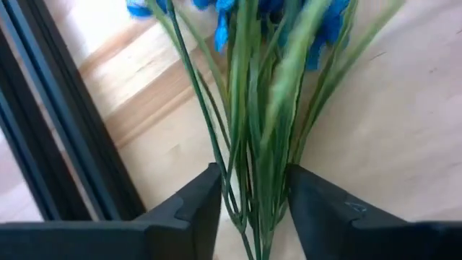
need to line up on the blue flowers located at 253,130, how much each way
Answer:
0.1 cm left, 2.1 cm up
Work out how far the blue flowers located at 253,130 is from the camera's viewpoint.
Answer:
10.2 cm
